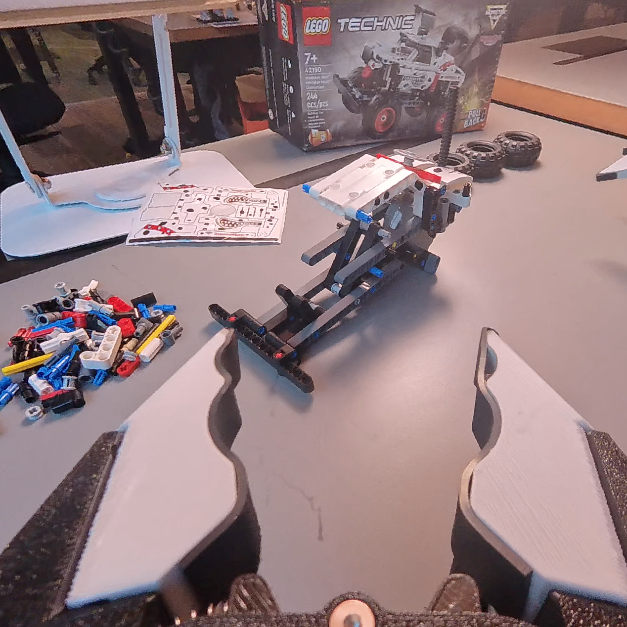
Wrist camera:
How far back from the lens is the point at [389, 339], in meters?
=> 0.267 meters.
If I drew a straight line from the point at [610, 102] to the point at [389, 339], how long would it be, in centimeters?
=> 53.6 centimeters.
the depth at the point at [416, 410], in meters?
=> 0.219 meters.
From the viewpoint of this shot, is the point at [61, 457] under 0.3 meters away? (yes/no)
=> Yes.
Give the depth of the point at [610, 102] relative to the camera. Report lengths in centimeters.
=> 54.0 centimeters.
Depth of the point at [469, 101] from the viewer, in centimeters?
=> 54.8 centimeters.
